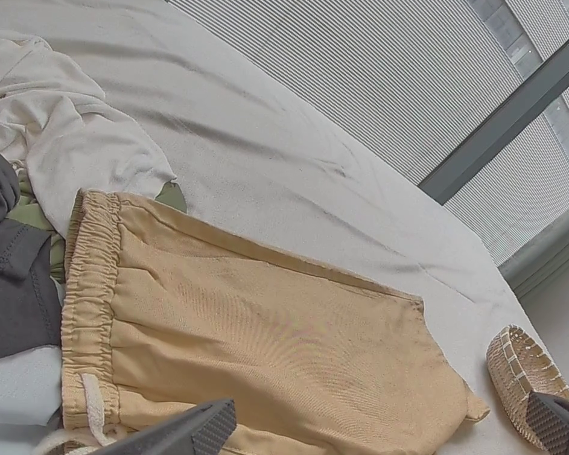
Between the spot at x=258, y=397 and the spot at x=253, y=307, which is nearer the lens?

the spot at x=258, y=397

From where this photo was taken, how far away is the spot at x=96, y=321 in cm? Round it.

17 cm

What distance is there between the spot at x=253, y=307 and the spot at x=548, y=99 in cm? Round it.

148 cm

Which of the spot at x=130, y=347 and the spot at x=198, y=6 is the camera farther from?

the spot at x=198, y=6

